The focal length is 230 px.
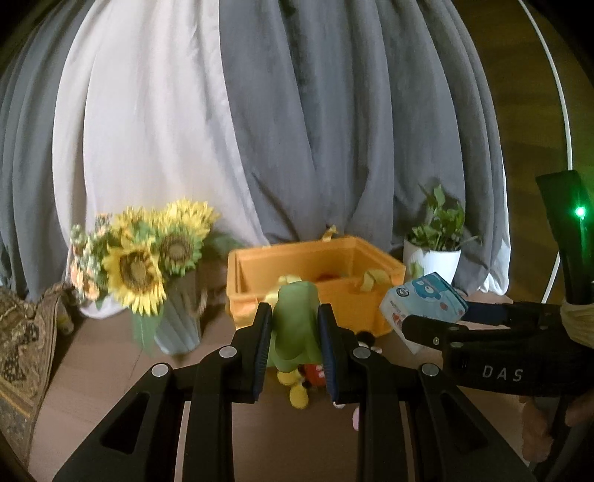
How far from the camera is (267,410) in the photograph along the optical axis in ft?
0.865

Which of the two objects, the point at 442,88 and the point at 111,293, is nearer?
the point at 111,293

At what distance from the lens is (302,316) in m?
0.117

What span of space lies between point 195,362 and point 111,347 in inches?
8.54

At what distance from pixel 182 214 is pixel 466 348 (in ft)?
1.288

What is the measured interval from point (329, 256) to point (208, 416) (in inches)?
18.35

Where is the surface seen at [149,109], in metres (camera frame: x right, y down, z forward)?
(-0.291, -0.285, 0.322)

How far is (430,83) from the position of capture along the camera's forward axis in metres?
0.345

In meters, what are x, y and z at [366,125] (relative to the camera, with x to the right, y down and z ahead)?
(0.151, -0.266, 0.412)

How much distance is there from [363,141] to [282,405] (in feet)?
1.683

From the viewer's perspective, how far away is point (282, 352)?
0.365 feet

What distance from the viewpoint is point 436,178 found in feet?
1.463

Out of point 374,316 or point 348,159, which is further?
point 348,159

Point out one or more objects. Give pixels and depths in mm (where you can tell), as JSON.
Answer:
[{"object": "patterned cloth", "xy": [22, 349]}, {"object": "Mickey-style plush", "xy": [316, 375], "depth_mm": 290}, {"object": "orange box", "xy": [297, 246], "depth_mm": 481}, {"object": "green soft toy", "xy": [294, 329], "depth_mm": 114}]

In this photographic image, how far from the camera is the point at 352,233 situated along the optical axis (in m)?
0.520

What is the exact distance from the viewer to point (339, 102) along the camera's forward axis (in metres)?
0.415

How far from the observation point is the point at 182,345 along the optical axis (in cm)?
35.4

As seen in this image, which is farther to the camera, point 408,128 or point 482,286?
point 482,286
